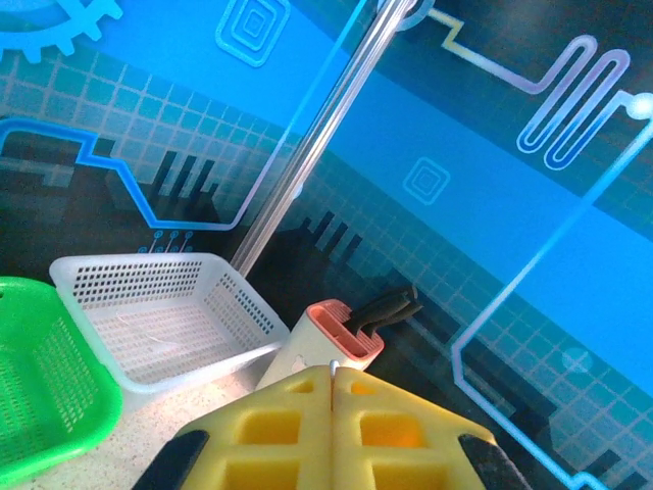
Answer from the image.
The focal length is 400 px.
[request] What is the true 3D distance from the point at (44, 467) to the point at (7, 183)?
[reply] approximately 34.8 centimeters
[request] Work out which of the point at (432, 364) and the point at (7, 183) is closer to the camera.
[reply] the point at (7, 183)
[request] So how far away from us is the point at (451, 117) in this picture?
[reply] approximately 74.9 centimeters
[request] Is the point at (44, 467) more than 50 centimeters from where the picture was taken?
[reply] no
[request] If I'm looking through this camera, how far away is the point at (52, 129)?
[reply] approximately 50.2 centimeters
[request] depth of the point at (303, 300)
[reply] approximately 93.1 centimeters
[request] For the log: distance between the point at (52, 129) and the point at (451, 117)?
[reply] approximately 64.3 centimeters
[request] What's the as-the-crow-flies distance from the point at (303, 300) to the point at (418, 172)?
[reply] approximately 39.0 centimeters
